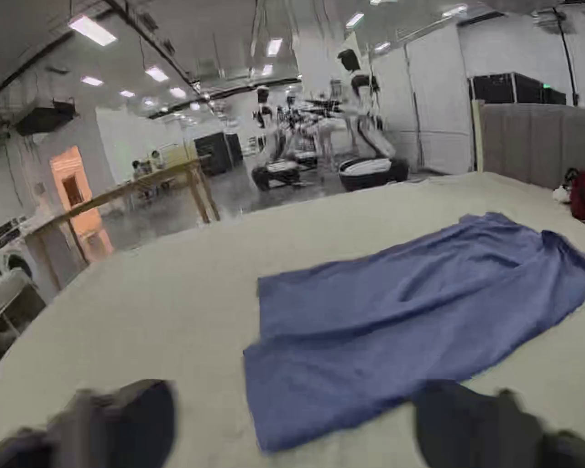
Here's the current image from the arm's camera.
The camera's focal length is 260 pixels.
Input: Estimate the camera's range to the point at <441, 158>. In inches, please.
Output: 110.6 inches.
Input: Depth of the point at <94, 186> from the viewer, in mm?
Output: 5541 millimeters.
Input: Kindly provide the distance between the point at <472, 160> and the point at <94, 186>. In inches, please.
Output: 308.5 inches.
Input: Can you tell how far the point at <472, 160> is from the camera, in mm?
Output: 2308 millimeters.
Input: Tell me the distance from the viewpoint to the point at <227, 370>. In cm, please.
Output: 31.0 centimeters.
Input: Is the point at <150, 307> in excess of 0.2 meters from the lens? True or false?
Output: True.
